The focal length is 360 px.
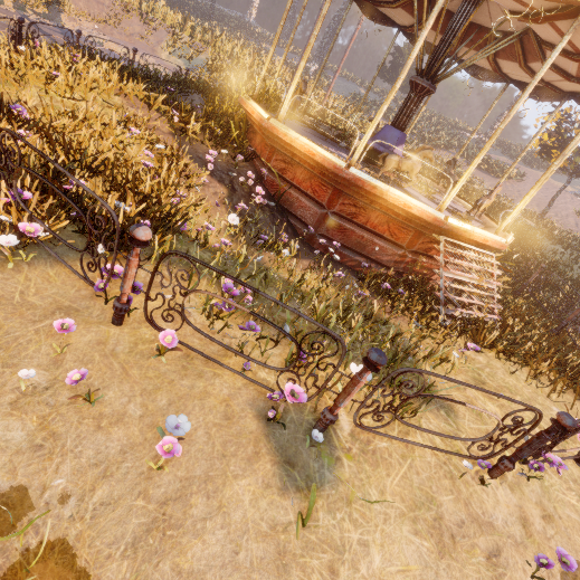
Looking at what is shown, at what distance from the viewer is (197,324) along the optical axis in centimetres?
352

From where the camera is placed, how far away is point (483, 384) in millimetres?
5539

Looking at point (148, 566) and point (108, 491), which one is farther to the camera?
point (108, 491)

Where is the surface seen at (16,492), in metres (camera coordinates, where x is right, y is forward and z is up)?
(-1.49, 1.88, -1.10)

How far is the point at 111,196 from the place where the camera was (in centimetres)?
386

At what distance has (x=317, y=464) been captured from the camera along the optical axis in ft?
9.44

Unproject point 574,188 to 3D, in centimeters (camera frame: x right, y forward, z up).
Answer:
(2722, 3566, 974)

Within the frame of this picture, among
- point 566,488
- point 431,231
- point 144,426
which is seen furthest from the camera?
point 431,231

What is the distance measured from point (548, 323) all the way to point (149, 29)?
2456 cm

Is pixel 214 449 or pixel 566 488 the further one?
pixel 566 488

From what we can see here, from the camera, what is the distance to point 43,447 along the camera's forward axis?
2.08m

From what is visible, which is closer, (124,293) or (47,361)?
(47,361)

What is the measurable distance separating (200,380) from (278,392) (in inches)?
26.4

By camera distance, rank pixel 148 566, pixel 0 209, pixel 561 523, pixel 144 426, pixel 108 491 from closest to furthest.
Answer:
pixel 148 566, pixel 108 491, pixel 144 426, pixel 0 209, pixel 561 523

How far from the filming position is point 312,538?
241cm

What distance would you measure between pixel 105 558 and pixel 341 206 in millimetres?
6532

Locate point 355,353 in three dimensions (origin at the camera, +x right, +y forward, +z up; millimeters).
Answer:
(818, 4528, -800)

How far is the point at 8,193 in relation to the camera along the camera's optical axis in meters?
3.06

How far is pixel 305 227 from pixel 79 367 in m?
5.80

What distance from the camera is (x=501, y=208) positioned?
16.8m

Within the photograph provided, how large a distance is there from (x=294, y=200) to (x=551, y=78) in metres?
7.00

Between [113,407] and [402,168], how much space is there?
6765mm

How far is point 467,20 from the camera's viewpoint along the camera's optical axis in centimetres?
757
